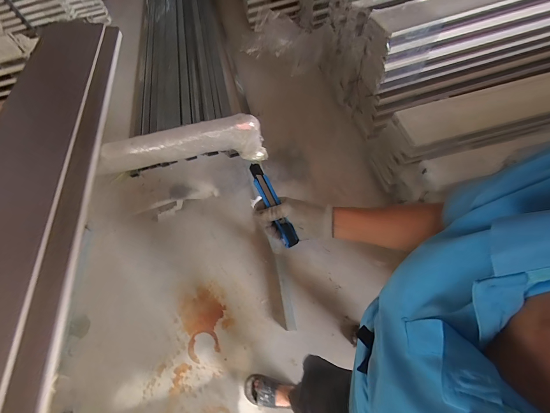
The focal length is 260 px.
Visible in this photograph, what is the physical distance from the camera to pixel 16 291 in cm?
47.4

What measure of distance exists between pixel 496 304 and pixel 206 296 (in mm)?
1378

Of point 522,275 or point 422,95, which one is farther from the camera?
point 422,95

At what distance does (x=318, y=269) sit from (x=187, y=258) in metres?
0.74

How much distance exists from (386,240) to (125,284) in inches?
58.11

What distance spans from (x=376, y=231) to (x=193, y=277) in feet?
4.02

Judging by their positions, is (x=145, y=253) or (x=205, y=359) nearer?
(x=205, y=359)

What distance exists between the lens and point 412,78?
1.40 m

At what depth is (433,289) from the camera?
0.26 metres

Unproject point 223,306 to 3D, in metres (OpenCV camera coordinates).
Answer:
(-0.269, 0.521, 1.353)

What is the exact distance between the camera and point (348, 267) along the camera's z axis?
1370 mm

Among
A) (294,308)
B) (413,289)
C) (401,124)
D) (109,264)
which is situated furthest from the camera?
(109,264)

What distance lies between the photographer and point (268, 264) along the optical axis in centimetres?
144.4

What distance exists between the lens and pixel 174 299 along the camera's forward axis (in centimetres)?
139.4

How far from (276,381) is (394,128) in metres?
1.25

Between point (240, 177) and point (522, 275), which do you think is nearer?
point (522, 275)

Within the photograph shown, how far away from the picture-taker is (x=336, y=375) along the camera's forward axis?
2.693 feet

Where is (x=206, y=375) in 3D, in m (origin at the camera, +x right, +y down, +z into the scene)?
(-0.321, 0.790, 1.218)

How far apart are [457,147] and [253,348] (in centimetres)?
133.7

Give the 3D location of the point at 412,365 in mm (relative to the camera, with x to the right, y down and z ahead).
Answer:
(132, 152, 250)

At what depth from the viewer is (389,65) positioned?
1.32 meters

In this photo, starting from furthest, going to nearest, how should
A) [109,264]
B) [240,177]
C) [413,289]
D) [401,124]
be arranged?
1. [240,177]
2. [109,264]
3. [401,124]
4. [413,289]

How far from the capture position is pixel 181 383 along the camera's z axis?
3.958 feet
